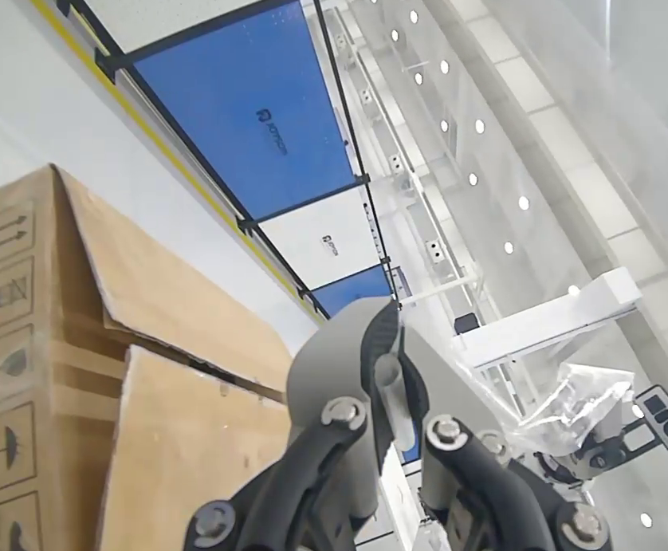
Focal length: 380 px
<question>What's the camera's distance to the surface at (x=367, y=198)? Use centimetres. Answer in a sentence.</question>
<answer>In camera coordinates, the surface at (x=367, y=198) has a depth of 337.3 cm.</answer>
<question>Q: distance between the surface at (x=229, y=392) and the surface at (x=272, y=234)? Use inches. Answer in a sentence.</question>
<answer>The real-world distance between the surface at (x=229, y=392) and the surface at (x=272, y=234) is approximately 130.7 in.</answer>
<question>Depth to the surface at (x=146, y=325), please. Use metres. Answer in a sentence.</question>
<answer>The camera sees the surface at (x=146, y=325) at a depth of 0.204 m.</answer>
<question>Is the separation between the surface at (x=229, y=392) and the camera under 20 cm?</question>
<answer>no</answer>
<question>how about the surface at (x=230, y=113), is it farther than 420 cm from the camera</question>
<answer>no</answer>
